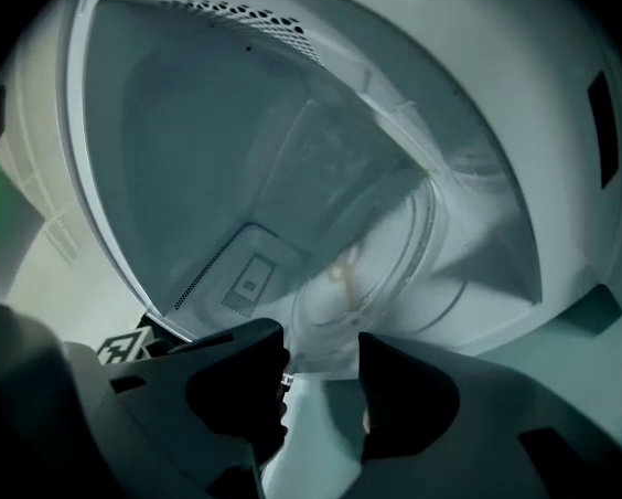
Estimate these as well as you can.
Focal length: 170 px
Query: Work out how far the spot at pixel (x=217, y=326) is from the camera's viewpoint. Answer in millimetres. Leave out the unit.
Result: 221
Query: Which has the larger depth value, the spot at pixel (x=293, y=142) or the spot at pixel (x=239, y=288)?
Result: spot at pixel (x=239, y=288)
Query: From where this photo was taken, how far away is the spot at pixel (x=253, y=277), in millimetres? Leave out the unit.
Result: 319
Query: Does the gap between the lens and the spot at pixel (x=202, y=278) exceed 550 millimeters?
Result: no
